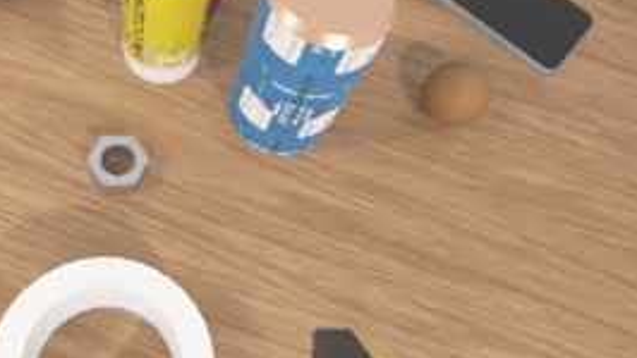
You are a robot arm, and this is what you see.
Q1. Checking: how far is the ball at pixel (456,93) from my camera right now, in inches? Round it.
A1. 16 inches

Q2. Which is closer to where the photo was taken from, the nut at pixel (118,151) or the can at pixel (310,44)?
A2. the can

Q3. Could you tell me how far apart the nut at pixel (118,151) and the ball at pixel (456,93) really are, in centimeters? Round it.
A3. 21 centimeters

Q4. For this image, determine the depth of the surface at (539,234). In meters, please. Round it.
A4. 0.42 meters

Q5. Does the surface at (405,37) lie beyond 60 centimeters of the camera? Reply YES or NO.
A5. NO

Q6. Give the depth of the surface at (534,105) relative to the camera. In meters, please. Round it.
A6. 0.47 meters

